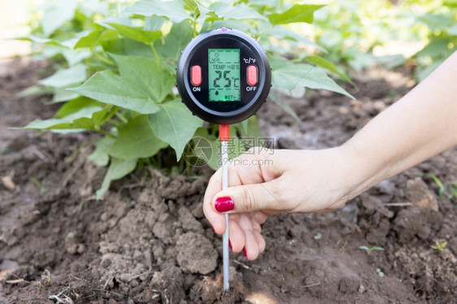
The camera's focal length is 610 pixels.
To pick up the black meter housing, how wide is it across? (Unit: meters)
0.078 meters
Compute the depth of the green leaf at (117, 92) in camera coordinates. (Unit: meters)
0.548 meters
